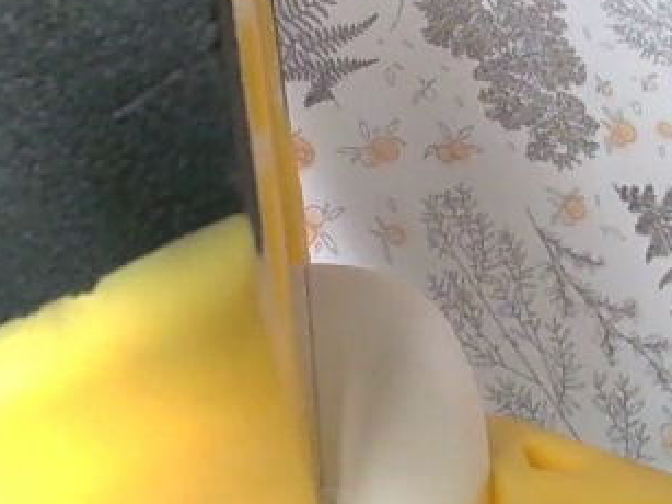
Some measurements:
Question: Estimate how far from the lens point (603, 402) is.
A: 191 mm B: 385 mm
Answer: B

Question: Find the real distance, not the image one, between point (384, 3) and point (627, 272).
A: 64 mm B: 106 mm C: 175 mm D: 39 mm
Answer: C

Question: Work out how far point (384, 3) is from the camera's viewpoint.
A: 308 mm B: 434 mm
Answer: B

